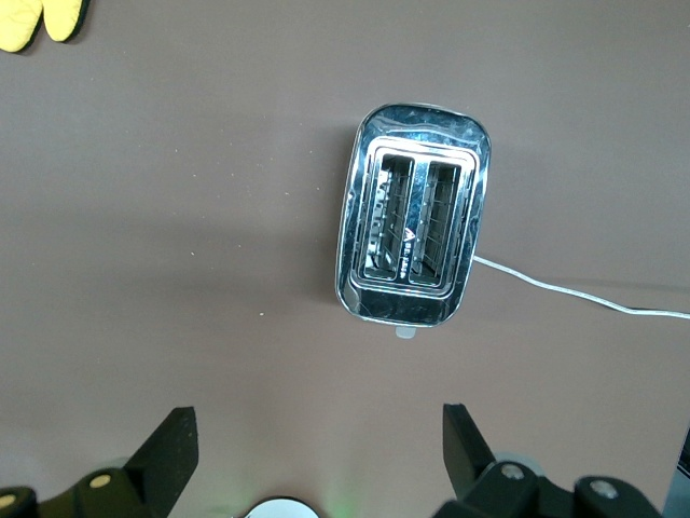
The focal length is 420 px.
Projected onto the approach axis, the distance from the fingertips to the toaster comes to 30.1 cm.
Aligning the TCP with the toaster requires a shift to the right.
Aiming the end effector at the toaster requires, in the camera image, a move up.
